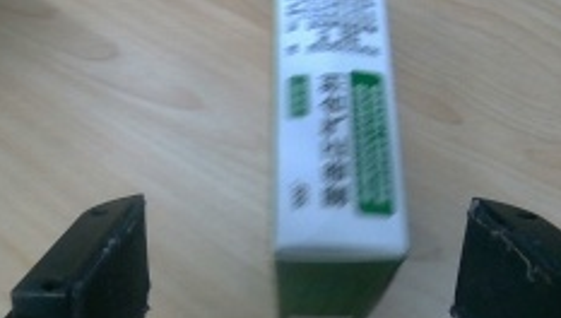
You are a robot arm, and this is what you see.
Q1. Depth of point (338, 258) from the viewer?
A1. 10.6 centimeters

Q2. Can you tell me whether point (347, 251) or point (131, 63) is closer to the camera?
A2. point (347, 251)

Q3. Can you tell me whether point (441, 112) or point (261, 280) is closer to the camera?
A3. point (261, 280)

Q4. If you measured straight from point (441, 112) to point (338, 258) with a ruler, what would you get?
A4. 14.5 centimeters

